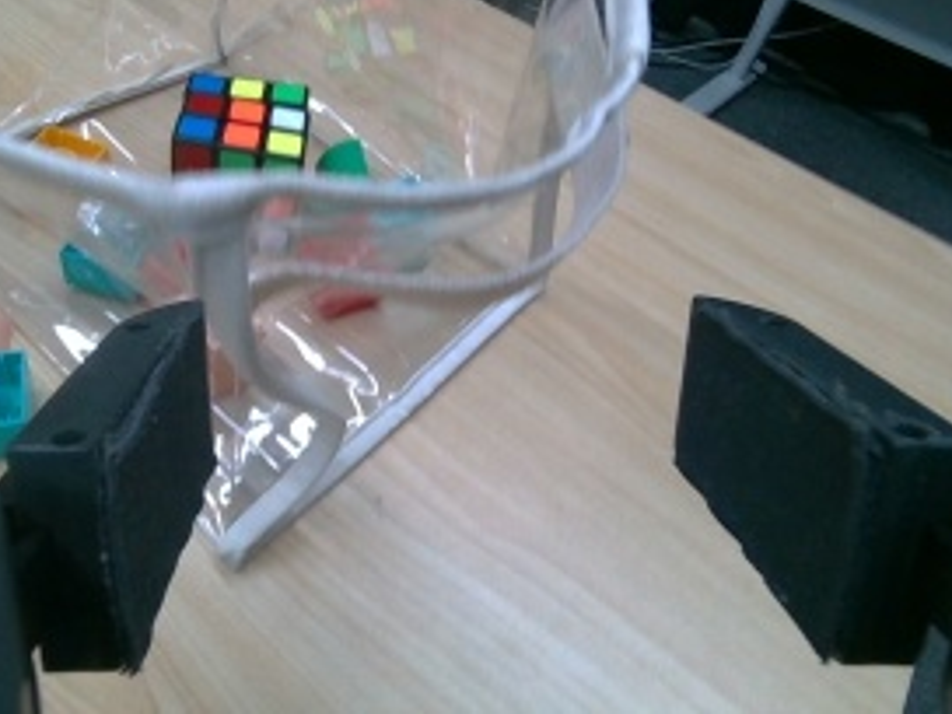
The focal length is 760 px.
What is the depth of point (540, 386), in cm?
33.1
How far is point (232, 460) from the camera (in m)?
0.282
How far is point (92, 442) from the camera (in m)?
0.066
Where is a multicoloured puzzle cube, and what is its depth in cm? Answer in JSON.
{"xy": [243, 113], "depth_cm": 33.2}
